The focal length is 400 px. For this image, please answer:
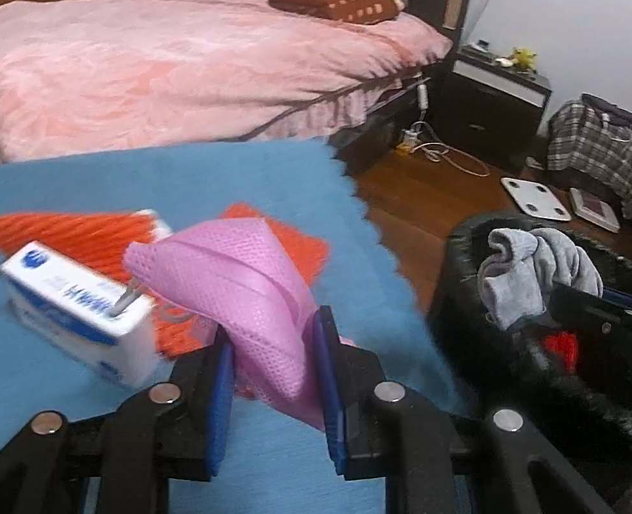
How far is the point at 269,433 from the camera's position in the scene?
211 millimetres

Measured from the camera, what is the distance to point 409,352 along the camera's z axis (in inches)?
10.80

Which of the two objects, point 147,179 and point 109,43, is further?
point 109,43

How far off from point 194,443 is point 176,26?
3.753 ft

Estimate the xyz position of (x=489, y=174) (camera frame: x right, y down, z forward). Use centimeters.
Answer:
(80.5, -35.6, 165.6)

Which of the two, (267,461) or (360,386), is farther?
(267,461)

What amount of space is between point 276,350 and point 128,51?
712 millimetres

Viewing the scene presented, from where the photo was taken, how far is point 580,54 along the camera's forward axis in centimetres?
148.2

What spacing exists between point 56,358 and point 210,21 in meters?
1.128

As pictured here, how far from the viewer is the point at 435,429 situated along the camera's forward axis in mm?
68

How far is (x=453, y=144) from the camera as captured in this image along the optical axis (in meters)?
1.787

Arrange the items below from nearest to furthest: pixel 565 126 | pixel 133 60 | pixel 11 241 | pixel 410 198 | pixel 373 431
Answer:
pixel 373 431
pixel 11 241
pixel 133 60
pixel 410 198
pixel 565 126

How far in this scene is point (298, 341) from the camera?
108 millimetres

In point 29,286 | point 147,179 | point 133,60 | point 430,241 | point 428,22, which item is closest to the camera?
point 29,286

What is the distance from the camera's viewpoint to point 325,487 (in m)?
0.190

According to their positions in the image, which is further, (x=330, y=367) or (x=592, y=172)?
(x=592, y=172)

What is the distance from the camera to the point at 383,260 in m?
0.351

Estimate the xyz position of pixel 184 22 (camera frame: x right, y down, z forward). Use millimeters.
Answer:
(-380, -692, 971)

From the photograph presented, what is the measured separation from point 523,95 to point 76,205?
1.772 metres

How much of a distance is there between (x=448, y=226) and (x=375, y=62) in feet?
1.956

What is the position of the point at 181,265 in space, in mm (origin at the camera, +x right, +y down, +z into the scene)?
(-37, 3, 104)

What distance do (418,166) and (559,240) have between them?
4.934 feet

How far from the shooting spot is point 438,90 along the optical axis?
1.682 meters
